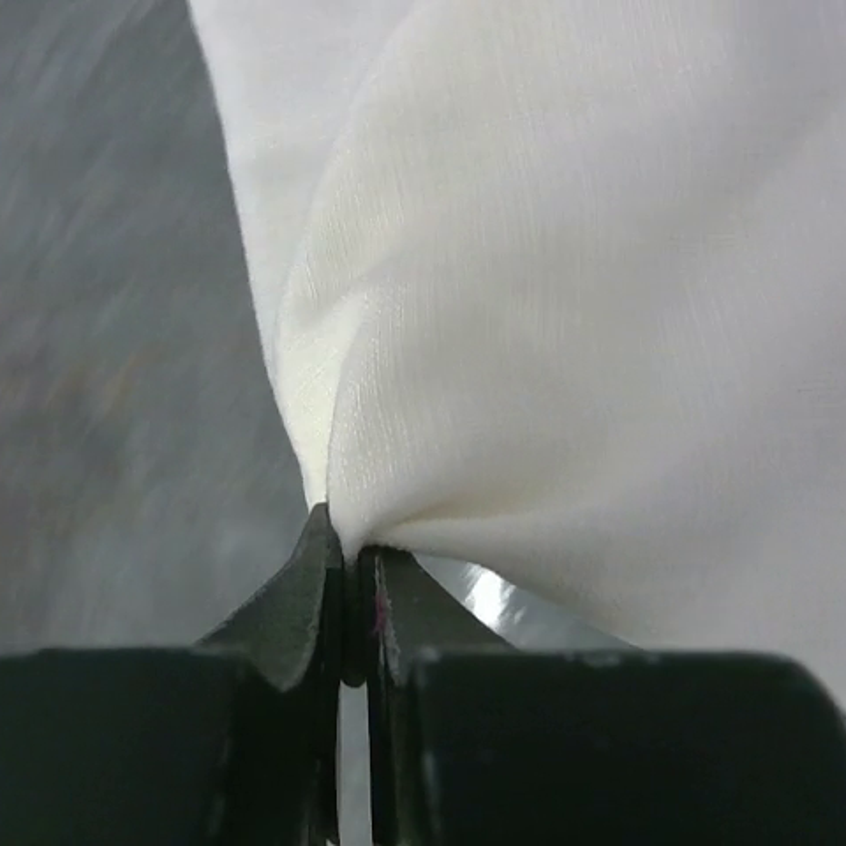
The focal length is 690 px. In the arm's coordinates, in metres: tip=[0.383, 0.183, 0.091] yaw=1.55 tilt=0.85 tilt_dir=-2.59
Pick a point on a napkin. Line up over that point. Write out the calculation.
Napkin: at (598, 265)
Spot straight below the gripper: (484, 455)
Gap right in the image: about 0.035 m
Gap up in the image: about 0.056 m
Image right, in the arm's axes = (cos(yaw), sin(yaw)) = (cos(1.55), sin(1.55)) = (0.021, 1.000)
Image up, in the arm's axes = (-sin(yaw), cos(yaw)) = (-1.000, 0.021)
Move = gap right * image right + gap up * image up = 0.035 * (0.021, 1.000) + 0.056 * (-1.000, 0.021) = (-0.055, 0.036) m
Target = tip + move = (0.383, 0.183) + (-0.055, 0.036) = (0.328, 0.219) m
Length of the move = sqrt((-0.055)^2 + 0.036^2) = 0.066 m
Lined up to begin with (within 0.02 m)? 0.066 >= 0.02, so no
